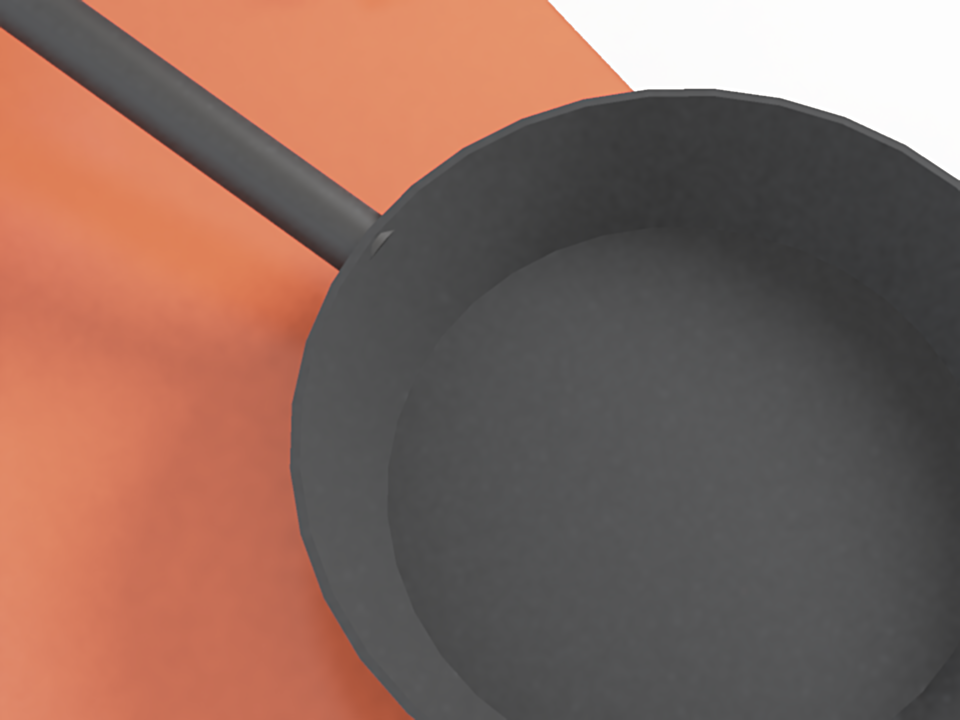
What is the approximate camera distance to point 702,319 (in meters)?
0.77

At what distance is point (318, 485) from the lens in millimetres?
707

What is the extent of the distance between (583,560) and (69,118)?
23.3 cm

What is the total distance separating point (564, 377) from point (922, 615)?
13.3 cm

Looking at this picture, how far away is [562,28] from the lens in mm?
824

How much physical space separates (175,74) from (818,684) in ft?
0.89

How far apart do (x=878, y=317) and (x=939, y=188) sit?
0.157ft

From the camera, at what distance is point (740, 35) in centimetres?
82.2

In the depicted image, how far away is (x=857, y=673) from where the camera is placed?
71.5 cm

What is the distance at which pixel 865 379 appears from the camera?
2.489 feet

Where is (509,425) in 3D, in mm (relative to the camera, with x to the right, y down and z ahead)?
(9, 20, 752)

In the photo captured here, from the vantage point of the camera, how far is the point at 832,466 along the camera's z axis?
74.5cm

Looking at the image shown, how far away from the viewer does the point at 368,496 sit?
0.73 m

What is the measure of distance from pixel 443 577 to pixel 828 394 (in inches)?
5.31

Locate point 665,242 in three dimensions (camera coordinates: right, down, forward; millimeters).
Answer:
(60, -38, 781)

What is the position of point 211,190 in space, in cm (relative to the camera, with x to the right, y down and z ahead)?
(-8.8, -5.6, 79.5)

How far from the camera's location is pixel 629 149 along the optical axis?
2.516 ft

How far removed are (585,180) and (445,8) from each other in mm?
97
